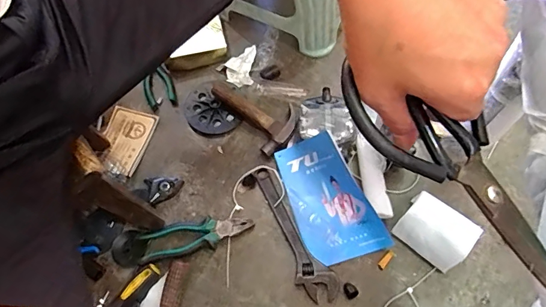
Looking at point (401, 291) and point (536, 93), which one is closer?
point (536, 93)

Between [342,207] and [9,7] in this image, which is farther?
[342,207]

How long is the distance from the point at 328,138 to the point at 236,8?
0.360 metres

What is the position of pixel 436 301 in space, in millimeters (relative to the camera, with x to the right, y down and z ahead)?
(248, 224, 622)

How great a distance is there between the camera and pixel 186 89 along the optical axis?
0.802m

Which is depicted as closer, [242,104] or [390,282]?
[390,282]

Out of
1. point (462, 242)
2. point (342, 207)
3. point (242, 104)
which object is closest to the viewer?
point (462, 242)

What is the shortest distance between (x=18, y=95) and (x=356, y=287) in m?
0.515

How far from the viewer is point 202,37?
3.391 ft

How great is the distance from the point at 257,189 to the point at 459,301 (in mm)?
362

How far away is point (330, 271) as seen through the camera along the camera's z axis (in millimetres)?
640

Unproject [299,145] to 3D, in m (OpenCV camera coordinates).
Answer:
(0.046, -0.013, 0.698)

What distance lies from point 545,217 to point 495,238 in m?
0.421

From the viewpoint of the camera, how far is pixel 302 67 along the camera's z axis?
0.812 meters

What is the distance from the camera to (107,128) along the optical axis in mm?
773

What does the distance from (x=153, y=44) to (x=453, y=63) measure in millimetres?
343

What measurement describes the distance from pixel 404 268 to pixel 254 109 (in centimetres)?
36.7

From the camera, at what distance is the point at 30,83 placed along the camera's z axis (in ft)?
1.059

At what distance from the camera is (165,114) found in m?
0.786

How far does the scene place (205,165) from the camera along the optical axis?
74.0cm

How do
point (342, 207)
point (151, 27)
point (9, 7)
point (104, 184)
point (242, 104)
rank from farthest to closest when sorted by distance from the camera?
point (242, 104), point (342, 207), point (104, 184), point (151, 27), point (9, 7)

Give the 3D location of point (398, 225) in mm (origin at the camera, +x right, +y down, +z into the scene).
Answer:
(197, 113, 643)

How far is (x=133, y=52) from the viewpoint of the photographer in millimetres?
450
